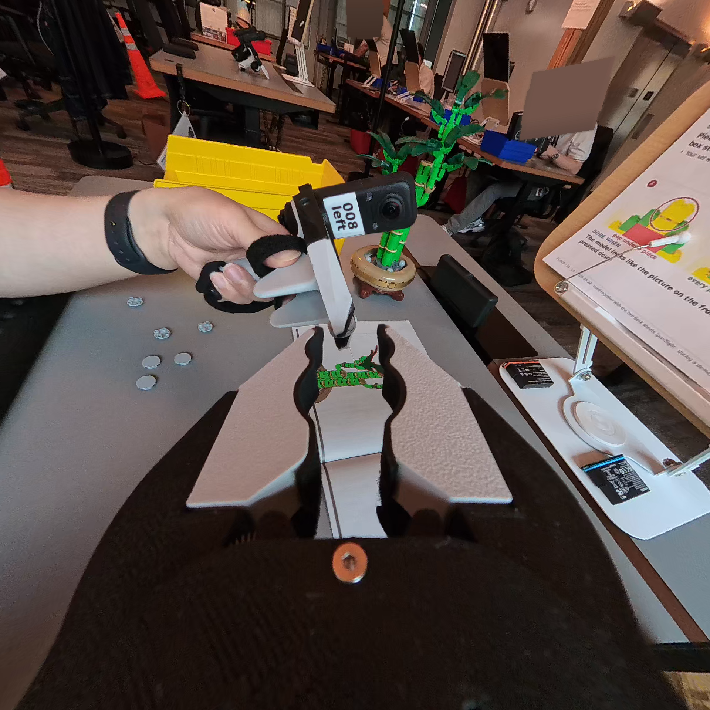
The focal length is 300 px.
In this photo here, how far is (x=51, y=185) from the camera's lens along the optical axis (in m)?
1.872

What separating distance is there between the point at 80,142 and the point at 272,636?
3303 millimetres

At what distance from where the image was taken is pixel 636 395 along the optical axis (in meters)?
1.653

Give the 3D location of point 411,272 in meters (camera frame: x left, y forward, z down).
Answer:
(-0.085, 0.453, -0.126)

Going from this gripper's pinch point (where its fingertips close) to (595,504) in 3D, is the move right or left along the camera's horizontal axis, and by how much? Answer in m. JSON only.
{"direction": "right", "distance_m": 0.246}

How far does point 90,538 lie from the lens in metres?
0.200

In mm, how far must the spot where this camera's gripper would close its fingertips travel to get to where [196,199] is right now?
165

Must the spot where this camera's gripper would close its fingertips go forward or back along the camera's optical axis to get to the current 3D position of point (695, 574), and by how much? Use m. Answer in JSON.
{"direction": "forward", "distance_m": 0.118}

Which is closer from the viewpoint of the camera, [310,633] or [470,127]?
[310,633]

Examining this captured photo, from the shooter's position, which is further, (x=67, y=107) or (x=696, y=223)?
(x=67, y=107)

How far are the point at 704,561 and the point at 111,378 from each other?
23.22 inches

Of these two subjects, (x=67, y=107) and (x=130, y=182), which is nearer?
(x=130, y=182)

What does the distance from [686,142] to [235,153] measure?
2.007 ft

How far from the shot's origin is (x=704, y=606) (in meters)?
0.254

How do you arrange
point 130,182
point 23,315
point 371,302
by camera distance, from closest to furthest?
1. point 23,315
2. point 371,302
3. point 130,182

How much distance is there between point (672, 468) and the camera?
321mm

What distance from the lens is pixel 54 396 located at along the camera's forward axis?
10.26 inches

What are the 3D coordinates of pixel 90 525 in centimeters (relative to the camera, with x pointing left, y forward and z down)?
(18.2, 20.5, 11.7)

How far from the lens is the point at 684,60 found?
4588 millimetres

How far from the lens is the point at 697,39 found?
4404 mm

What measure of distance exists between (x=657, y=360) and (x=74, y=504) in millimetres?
453

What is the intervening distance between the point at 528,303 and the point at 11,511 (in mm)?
2481

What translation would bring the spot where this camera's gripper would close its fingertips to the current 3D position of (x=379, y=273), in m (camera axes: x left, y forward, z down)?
(-0.037, 0.278, -0.104)

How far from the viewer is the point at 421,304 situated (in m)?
0.492

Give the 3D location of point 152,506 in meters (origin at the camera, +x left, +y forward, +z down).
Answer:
(0.042, 0.062, 0.032)

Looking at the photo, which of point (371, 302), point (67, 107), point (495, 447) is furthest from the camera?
point (67, 107)

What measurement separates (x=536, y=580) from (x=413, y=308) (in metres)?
0.450
